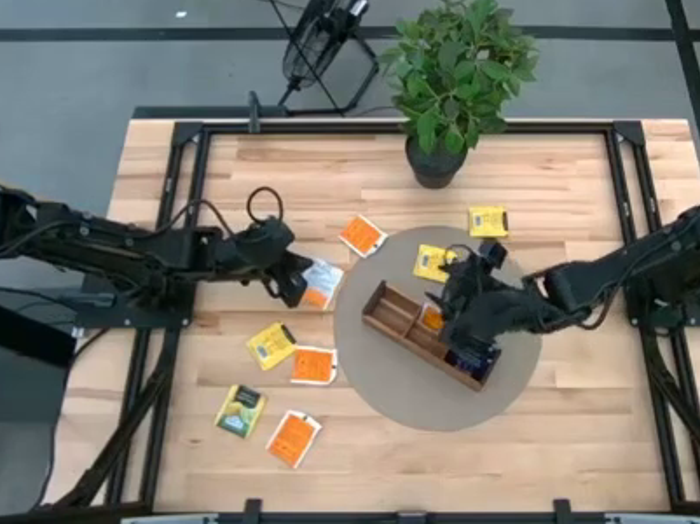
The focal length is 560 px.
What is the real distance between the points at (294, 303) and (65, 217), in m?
0.357
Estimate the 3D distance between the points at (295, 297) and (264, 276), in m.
0.070
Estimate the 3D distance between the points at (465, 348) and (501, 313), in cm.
15.5
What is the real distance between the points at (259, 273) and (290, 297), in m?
0.068
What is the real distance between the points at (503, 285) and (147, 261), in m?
0.523
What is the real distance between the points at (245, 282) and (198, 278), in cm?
9.5
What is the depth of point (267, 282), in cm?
95.8
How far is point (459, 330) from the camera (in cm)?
83.2
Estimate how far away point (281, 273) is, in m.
0.954
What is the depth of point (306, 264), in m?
1.014
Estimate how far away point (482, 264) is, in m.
0.869
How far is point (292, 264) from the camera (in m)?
0.963
